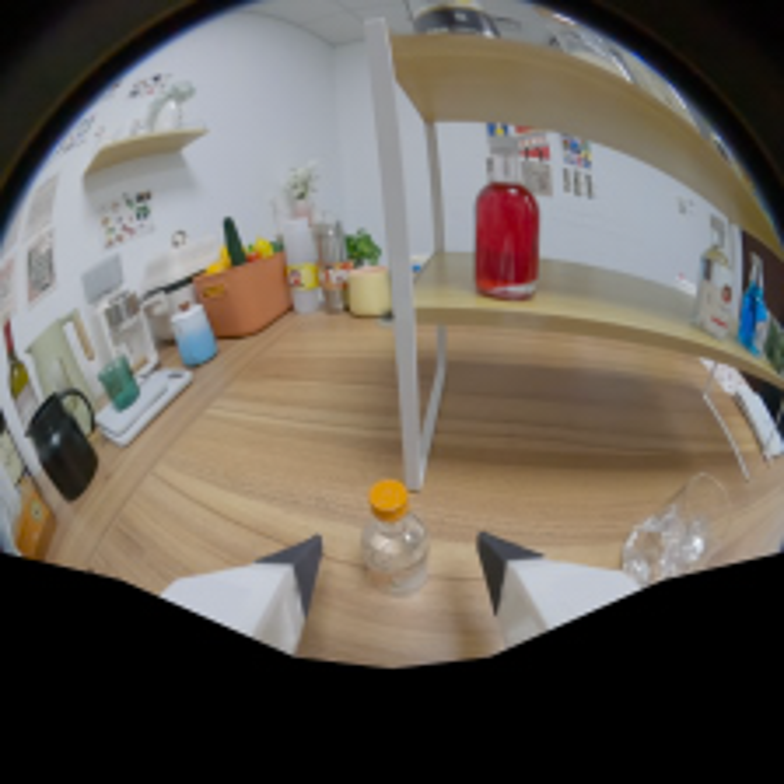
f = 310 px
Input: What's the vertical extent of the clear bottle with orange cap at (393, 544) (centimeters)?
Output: 9.8
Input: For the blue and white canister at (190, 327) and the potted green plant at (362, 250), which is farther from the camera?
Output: potted green plant
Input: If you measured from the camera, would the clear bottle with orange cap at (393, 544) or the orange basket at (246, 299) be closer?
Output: clear bottle with orange cap
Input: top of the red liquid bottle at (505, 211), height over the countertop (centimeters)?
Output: 24.1
